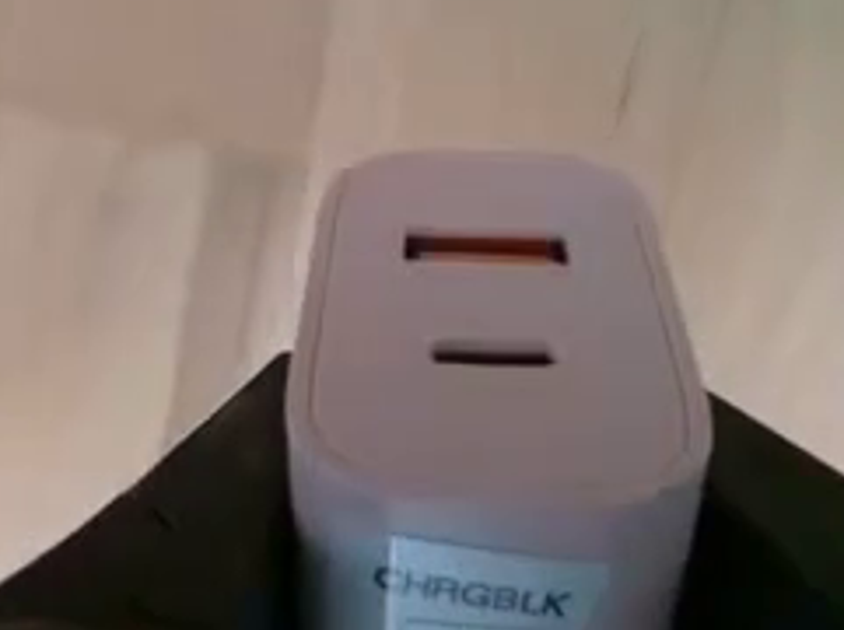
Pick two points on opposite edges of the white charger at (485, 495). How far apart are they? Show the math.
True size ≈ 2.5 cm
Opposite edges: (292, 495), (698, 495)
Apparent size = 698 - 292 = 406 px
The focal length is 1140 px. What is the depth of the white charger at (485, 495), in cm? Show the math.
Distance = focal length * true size / apparent size = 1140 * 2.5 / 406 = 7.0 cm
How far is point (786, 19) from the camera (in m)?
0.132
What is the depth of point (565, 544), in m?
0.068
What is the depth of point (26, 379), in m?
0.156
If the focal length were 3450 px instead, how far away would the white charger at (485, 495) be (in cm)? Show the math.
Distance = focal length * true size / apparent size = 3450 * 2.5 / 406 = 21.2 cm
